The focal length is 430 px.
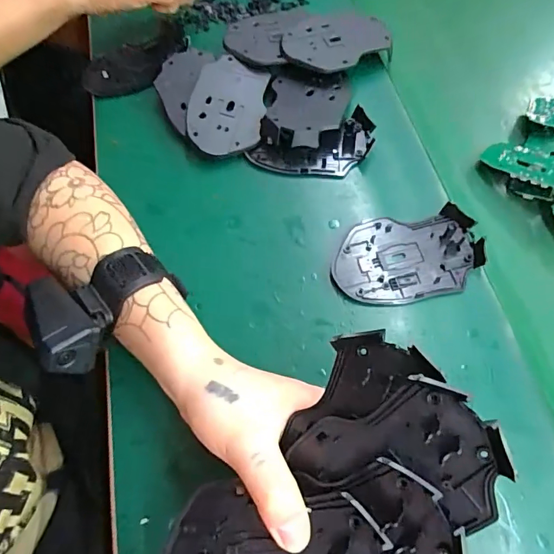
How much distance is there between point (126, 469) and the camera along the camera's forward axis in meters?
0.302

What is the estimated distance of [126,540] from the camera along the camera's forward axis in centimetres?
28.1

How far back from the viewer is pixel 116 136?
1.412 feet

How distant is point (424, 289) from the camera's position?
1.085ft

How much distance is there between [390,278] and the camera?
33.5cm

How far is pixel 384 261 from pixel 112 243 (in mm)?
203

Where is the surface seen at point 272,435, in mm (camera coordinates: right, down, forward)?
(-2, 80, 222)

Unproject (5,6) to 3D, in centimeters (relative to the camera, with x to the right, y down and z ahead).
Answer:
(-24.3, -24.2, 38.4)

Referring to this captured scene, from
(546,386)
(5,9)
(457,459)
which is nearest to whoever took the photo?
(457,459)

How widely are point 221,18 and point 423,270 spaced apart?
1.203ft

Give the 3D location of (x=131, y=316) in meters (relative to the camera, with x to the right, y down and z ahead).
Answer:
(-0.092, 0.025, 0.276)

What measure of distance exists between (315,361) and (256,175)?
7.01 inches

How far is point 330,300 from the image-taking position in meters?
0.335

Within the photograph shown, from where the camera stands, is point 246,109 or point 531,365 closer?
point 531,365

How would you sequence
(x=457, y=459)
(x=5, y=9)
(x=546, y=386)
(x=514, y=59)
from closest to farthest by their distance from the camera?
(x=457, y=459) < (x=546, y=386) < (x=5, y=9) < (x=514, y=59)

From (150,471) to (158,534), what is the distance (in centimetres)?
3.8

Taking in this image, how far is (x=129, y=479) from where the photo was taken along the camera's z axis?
0.299 meters

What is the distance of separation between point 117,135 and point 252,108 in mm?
140

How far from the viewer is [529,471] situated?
27.6 cm

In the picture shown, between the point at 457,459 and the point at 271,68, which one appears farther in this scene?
the point at 271,68

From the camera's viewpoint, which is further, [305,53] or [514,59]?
[514,59]

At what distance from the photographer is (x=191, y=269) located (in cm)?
35.4

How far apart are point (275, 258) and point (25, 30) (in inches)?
12.57
